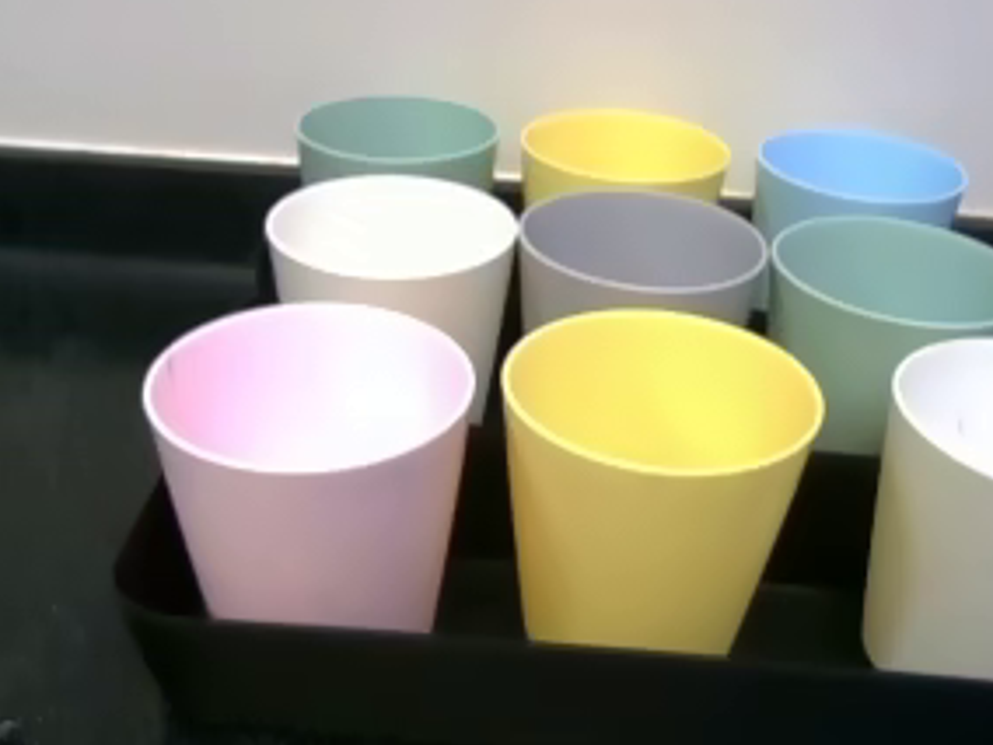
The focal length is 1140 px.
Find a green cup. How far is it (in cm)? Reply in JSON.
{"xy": [344, 134], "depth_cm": 43.1}
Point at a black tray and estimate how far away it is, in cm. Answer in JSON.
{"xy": [795, 711], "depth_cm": 27.4}
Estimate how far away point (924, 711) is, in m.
0.271
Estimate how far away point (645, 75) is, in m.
0.488
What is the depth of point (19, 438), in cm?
39.2
